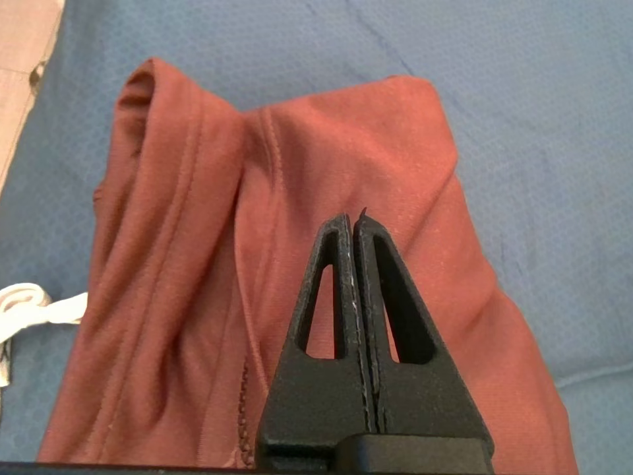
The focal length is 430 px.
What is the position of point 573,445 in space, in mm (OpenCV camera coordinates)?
(170, 138, 282)

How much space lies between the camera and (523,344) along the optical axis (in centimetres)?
23.3

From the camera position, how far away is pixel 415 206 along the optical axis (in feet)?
0.664

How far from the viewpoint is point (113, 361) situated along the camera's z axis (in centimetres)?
17.5

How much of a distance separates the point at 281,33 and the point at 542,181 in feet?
0.747

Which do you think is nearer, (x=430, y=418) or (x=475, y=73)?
(x=430, y=418)

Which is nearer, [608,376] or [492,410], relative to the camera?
[492,410]

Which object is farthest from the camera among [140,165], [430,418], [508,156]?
[508,156]

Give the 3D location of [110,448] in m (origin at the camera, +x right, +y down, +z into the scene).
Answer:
(-0.082, 0.084, 0.169)

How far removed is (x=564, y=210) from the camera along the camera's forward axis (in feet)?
1.093

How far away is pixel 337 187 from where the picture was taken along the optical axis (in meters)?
0.209

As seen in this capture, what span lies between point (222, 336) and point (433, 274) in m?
0.104

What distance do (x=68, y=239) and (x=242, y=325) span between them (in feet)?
0.416

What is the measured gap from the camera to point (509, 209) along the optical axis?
1.054 feet

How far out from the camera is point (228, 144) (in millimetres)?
194

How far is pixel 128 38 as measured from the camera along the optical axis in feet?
0.911

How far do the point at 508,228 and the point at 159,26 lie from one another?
28.0 cm

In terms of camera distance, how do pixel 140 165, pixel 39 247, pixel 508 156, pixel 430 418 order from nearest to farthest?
pixel 430 418 → pixel 140 165 → pixel 39 247 → pixel 508 156

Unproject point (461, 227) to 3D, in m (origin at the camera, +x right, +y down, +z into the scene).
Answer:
(0.076, -0.005, 0.226)

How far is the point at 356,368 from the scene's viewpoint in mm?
79

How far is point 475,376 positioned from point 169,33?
0.916 feet

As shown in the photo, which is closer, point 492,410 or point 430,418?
point 430,418

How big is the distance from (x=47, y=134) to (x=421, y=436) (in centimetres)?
28.7
